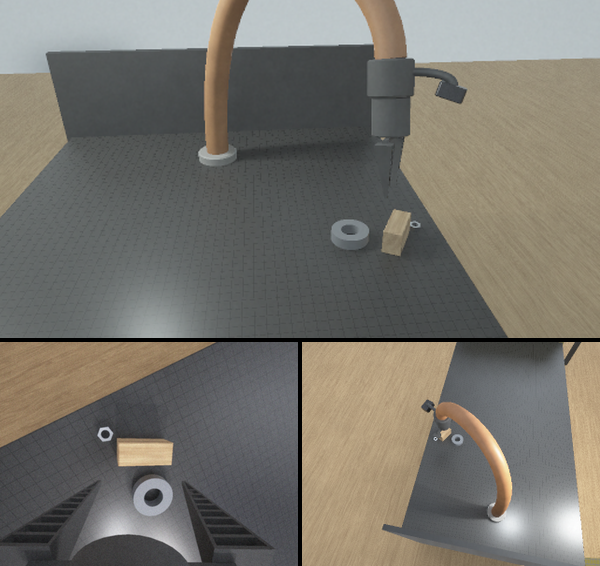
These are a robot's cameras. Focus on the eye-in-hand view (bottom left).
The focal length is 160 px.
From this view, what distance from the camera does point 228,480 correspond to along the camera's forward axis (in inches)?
12.31

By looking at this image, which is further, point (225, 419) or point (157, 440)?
point (225, 419)

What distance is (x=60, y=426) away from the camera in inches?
8.81

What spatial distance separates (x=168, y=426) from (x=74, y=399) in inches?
35.42

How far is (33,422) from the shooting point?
3.103 feet

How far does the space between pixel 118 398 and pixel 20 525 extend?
9.33 inches

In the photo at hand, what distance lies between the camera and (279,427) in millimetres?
313

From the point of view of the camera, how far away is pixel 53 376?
3.011 feet

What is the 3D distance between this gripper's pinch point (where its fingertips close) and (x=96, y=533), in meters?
0.164

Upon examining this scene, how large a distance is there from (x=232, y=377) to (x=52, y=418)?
1.000 metres

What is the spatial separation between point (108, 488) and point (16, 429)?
0.993 meters

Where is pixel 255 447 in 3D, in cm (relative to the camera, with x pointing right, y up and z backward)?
(20.4, 1.1, -31.0)

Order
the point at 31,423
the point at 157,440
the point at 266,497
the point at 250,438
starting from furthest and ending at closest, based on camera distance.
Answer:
the point at 31,423
the point at 266,497
the point at 250,438
the point at 157,440

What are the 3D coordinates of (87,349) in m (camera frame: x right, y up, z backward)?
(-0.355, 0.598, -0.928)

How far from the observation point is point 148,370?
3.380ft

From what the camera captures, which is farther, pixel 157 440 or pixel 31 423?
pixel 31 423

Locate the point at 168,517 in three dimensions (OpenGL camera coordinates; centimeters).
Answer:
(3.6, -11.8, -29.9)

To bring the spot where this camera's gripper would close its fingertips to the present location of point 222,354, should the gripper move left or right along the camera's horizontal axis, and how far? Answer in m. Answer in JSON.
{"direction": "right", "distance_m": 0.123}

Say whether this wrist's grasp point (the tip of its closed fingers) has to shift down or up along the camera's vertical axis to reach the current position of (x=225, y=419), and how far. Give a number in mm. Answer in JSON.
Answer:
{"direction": "up", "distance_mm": 91}

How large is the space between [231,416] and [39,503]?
1.116 feet

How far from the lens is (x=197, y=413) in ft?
0.876

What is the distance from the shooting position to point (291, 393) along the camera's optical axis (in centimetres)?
30.2

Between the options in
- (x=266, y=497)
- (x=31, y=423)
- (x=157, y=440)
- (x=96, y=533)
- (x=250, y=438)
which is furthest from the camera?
(x=31, y=423)

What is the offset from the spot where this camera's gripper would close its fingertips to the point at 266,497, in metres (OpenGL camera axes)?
(0.261, -0.063, -0.173)

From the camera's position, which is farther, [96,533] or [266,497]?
[266,497]

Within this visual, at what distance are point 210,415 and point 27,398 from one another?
1.048m

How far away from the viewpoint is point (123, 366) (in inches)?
39.02
